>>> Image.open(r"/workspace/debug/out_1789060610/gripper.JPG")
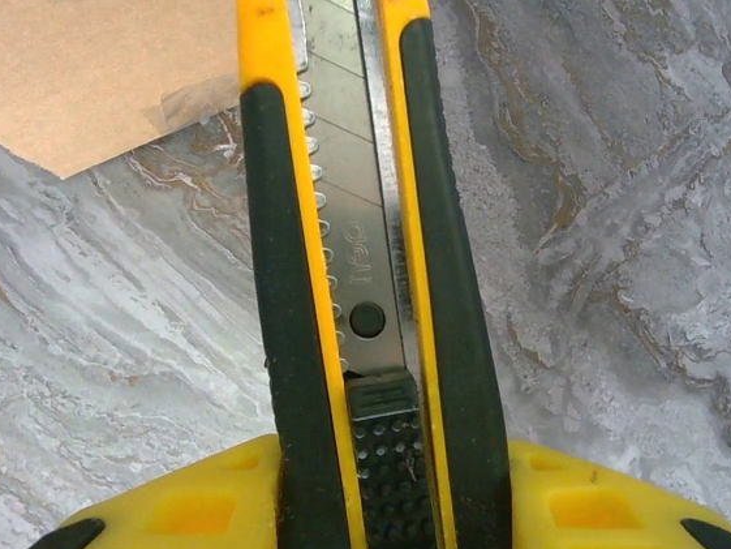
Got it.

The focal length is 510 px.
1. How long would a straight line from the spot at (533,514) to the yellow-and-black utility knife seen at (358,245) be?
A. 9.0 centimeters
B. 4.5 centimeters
B. 4.5 centimeters
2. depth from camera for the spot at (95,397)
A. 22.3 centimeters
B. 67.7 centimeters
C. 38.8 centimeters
A. 22.3 centimeters
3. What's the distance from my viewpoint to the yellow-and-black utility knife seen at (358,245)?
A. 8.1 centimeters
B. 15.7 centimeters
A. 8.1 centimeters
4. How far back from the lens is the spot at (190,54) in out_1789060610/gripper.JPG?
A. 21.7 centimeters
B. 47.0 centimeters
A. 21.7 centimeters
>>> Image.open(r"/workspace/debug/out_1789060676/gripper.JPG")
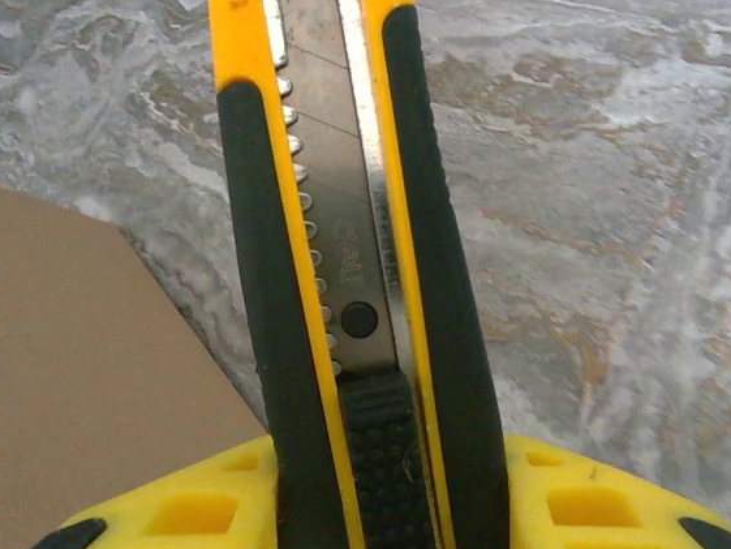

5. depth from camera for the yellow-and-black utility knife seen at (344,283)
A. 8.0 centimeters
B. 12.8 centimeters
A. 8.0 centimeters
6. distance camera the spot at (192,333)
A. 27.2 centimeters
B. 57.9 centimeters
A. 27.2 centimeters
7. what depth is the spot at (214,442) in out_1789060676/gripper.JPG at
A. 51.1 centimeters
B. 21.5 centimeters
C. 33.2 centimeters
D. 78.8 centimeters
B. 21.5 centimeters
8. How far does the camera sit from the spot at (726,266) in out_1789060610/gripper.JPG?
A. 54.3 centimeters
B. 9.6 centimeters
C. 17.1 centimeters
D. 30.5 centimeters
D. 30.5 centimeters
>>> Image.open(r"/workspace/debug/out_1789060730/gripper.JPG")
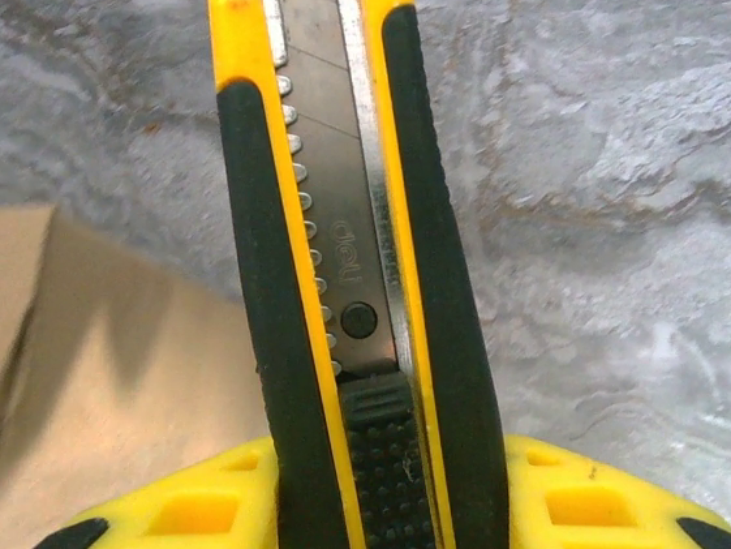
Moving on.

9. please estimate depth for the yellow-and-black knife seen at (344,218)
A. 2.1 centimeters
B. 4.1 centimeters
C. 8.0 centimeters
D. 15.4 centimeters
C. 8.0 centimeters
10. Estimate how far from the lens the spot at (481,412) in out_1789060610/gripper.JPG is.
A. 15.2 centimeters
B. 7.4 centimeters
B. 7.4 centimeters
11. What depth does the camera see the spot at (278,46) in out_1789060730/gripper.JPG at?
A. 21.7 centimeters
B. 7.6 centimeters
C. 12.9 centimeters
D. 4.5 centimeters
B. 7.6 centimeters
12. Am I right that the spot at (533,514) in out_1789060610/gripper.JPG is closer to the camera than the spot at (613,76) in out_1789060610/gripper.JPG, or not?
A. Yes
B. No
A. Yes
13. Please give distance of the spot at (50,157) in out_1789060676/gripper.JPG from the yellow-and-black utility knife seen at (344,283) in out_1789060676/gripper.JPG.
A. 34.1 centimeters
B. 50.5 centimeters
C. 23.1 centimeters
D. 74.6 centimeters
A. 34.1 centimeters
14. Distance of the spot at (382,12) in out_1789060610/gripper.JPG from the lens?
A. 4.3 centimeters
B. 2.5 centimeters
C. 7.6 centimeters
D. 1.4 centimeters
C. 7.6 centimeters
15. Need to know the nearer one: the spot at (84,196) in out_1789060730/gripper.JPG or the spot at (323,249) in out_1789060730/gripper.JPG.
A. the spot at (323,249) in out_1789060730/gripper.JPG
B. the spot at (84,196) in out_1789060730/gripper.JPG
A. the spot at (323,249) in out_1789060730/gripper.JPG
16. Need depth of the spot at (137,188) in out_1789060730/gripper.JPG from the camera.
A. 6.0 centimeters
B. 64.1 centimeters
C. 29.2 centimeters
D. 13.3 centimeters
C. 29.2 centimeters
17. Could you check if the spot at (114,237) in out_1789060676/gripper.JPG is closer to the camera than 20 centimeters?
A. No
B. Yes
A. No
